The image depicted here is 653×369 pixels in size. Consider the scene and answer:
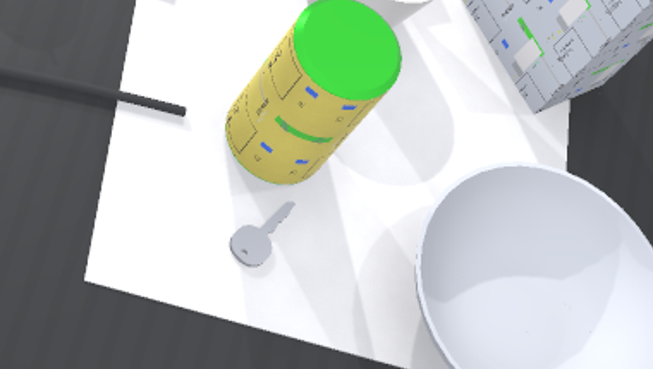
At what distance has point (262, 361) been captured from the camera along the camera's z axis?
116.9 centimetres

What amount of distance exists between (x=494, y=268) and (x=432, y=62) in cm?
14.6

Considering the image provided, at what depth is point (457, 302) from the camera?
1231 millimetres

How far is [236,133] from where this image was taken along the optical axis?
1.20 m

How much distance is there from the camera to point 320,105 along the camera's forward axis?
44.61 inches

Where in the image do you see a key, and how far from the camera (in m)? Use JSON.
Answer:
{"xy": [256, 239], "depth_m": 1.197}

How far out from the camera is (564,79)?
4.208 ft

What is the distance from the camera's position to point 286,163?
119.4 centimetres

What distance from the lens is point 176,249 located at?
117.7cm

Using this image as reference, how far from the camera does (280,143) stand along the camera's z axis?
117.7cm

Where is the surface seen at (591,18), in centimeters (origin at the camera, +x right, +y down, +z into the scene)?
(16.2, -10.2, 124.2)

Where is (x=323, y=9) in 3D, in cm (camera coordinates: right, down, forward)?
(-0.1, -9.9, 113.8)
